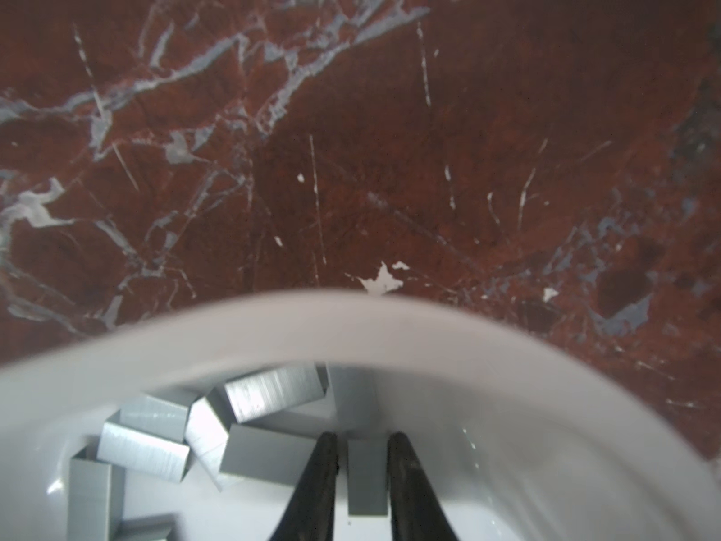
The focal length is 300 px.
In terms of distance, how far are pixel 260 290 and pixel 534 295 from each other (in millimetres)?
84

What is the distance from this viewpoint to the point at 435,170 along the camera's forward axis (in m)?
0.089

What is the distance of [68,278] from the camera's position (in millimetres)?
92

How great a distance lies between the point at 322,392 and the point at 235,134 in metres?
0.075

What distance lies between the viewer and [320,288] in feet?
0.302

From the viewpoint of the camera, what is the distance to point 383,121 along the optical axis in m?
0.087

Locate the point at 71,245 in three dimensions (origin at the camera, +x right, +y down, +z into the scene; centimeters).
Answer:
(-8.7, -0.7, 9.1)

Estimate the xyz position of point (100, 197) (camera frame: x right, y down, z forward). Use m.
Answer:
(-0.077, -0.020, 0.090)

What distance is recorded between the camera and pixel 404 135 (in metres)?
0.088

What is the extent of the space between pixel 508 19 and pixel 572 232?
0.059m

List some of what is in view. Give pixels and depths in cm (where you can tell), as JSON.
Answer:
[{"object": "staples", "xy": [276, 393], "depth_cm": 9.0}, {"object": "white tray", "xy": [312, 324]}]

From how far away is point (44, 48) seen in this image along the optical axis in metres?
0.085

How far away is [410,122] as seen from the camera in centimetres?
8.7

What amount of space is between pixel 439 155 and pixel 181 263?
0.082m

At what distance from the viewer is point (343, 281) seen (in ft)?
0.301
